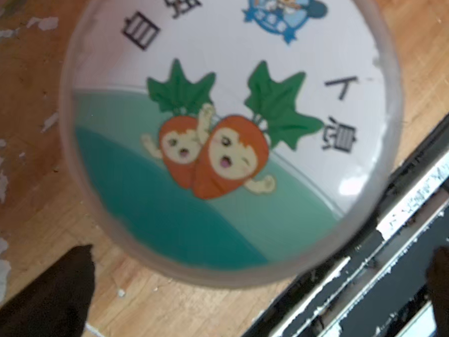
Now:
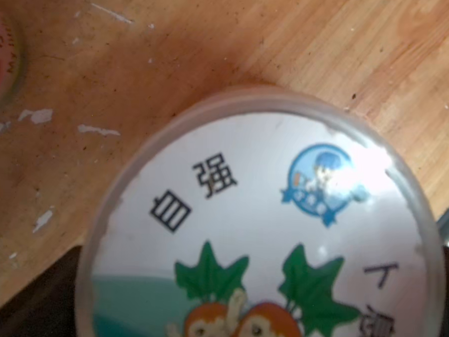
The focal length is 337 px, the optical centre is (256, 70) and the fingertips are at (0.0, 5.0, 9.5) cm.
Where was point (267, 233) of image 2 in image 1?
[231, 51]
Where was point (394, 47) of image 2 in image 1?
out of view
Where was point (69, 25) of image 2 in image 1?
out of view
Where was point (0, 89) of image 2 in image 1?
out of view
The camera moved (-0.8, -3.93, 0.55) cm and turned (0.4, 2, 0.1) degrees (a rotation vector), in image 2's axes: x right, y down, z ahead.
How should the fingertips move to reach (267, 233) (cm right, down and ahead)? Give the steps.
Match in image 1: (231, 51)
Lens distortion: small
Corrected for the turn = (231, 51) rotated by (-0.4, -2, -0.1) degrees = (219, 53)
Disparity in y = 53 - 233 = -180 px
Pixels from centre = 53 - 70 = -17 px
Depth = (focal length * move down - pixels from centre * move ahead) / disparity = (337 * (-3.93) - (-17) * 0.55) / (-180) = (-1324.41 - (-9.35)) / (-180) = -1315.06 / (-180) = 7.3 cm
Right of the camera: about 0.2 cm
Down from the camera: about 3.3 cm
Offset = (right, down, depth) - fingertips = (0.2, 3.3, 7.3) - (0.0, 5.0, 9.5) = (0.2, -1.7, -2.2) cm
Between the fingers? no
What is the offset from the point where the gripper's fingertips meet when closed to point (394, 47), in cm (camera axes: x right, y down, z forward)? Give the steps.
Match in image 1: out of view, so can't triangulate
Depth by eye: about 16.6 cm
Right of the camera = (x - centre x) * depth / focal length = (394 - 256) * 16.6 / 337 = 6.8 cm
Down from the camera = (y - centre y) * depth / focal length = (47 - 70) * 16.6 / 337 = -1.1 cm
Offset = (right, down, depth) - fingertips = (6.8, -1.1, 16.6) - (0.0, 5.0, 9.5) = (6.8, -6.1, 7.1) cm
Between the fingers? no
